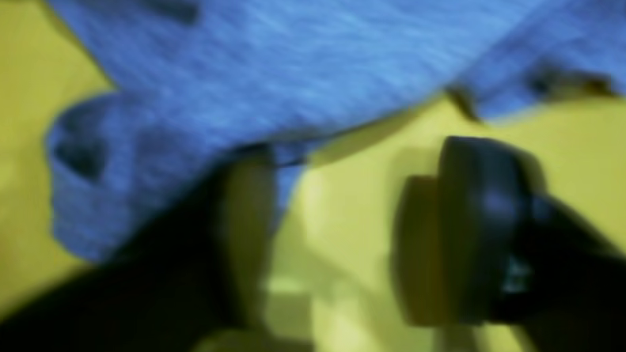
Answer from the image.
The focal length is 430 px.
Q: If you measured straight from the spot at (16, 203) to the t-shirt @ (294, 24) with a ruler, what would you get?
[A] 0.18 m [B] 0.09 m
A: [B] 0.09 m
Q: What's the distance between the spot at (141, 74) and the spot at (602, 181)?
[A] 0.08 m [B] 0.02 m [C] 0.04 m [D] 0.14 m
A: [D] 0.14 m
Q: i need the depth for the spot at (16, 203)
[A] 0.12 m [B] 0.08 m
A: [A] 0.12 m
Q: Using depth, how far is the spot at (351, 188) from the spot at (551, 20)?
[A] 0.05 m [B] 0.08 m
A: [B] 0.08 m
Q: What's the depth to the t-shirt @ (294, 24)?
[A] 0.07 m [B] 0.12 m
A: [B] 0.12 m
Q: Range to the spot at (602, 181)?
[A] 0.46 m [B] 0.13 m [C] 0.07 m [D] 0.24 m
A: [B] 0.13 m
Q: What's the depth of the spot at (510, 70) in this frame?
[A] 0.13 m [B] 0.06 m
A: [A] 0.13 m
